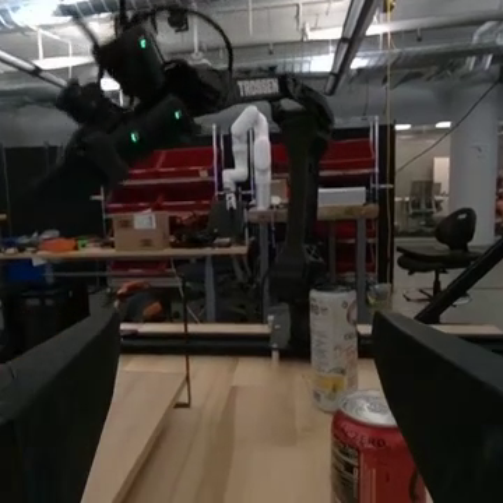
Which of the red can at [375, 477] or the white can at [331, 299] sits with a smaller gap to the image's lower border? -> the red can
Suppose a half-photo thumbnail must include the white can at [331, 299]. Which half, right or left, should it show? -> right
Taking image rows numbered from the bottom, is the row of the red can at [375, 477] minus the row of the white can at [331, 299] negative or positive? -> negative
